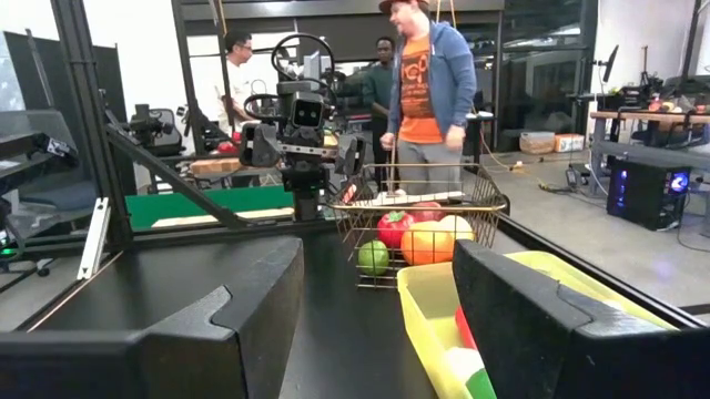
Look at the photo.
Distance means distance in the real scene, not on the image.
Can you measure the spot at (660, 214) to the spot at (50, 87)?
It comes to 519 cm.

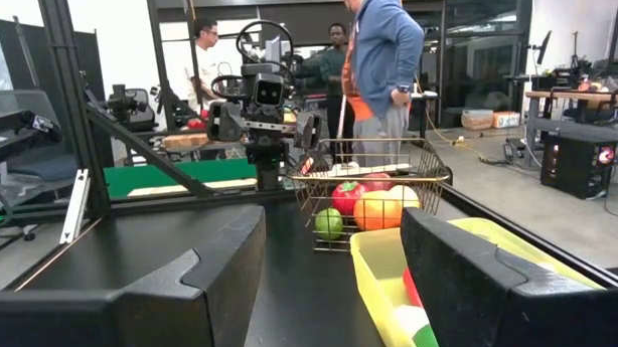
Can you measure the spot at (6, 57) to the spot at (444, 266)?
It comes to 440 cm.

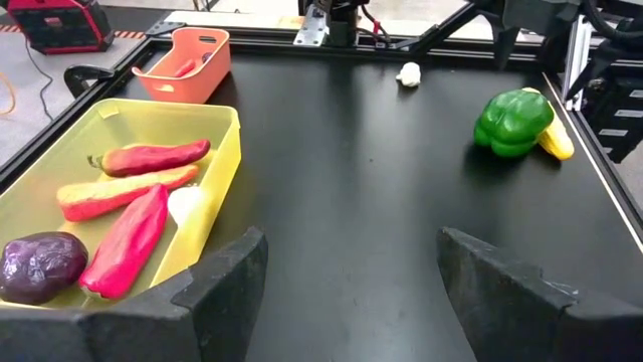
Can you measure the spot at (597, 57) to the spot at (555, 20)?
It comes to 7 cm.

